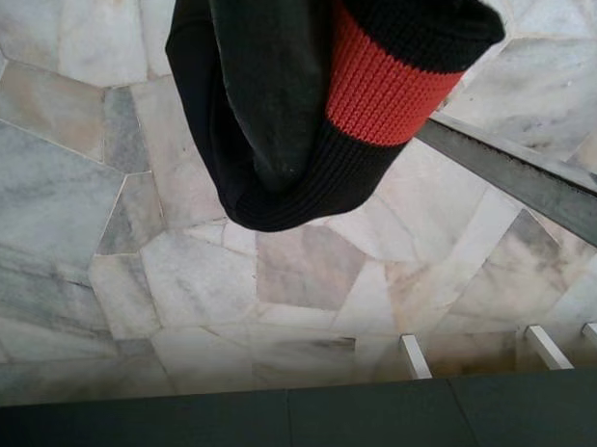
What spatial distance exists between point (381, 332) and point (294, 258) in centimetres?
36.4

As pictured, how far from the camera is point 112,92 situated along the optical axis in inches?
27.03

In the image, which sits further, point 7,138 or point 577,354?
point 577,354

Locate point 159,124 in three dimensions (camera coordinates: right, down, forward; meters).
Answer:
(-0.260, -0.186, 0.727)

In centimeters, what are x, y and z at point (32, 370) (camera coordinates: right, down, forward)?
(-71.5, 39.5, 102.8)

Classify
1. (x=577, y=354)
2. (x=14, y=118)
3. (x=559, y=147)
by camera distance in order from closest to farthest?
1. (x=14, y=118)
2. (x=559, y=147)
3. (x=577, y=354)

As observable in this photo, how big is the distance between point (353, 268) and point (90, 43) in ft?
2.299

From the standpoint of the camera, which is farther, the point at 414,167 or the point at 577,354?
the point at 577,354

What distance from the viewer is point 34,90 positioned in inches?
26.59

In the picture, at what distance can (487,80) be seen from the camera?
2.406ft

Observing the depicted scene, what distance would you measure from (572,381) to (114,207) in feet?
3.586

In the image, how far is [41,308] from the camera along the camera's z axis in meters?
0.928

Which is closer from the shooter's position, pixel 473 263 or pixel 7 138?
pixel 7 138

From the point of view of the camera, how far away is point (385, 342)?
1.100 metres

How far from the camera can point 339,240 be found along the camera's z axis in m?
0.904

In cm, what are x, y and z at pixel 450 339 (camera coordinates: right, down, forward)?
(44.5, 33.8, 112.4)

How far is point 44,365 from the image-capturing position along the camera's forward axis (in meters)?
1.024

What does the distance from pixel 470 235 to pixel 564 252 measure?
0.283 m

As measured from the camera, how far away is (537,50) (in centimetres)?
71.4

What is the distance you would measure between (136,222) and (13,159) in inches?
9.79

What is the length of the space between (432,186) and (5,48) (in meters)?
0.832

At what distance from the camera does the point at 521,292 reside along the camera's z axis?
1.052 m

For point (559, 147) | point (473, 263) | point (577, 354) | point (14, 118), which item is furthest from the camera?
point (577, 354)
